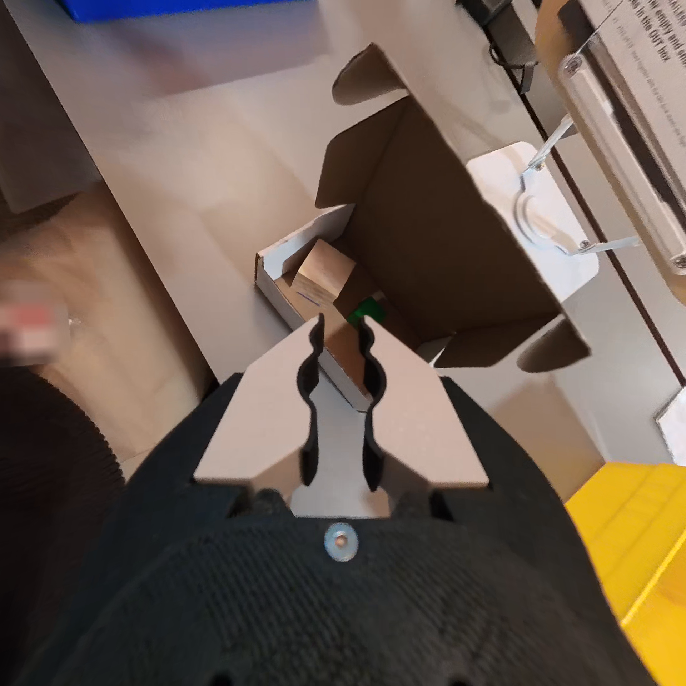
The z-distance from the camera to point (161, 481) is 6.3 cm.
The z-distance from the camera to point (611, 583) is 22.7 cm.
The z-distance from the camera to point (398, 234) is 22.9 cm.
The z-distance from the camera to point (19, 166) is 69.5 cm.
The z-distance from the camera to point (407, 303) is 28.0 cm.
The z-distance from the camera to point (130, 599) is 4.3 cm.
